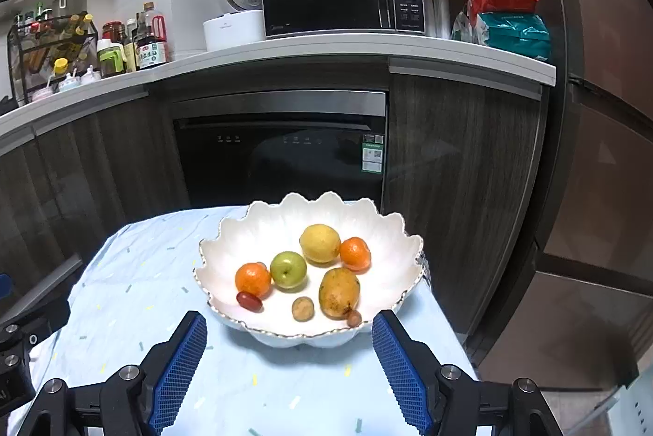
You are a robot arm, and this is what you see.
Moving at the same steady speed straight from the camera, which could the gripper reach first, the rice cooker at <249, 18> or the dark red date at <247, 300>? Format: JSON
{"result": "the dark red date"}
If the green apple at <288, 269> were moved to exactly where the rice cooker at <249, 18> is, would it look smaller in the photo? Format: JSON
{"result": "yes"}
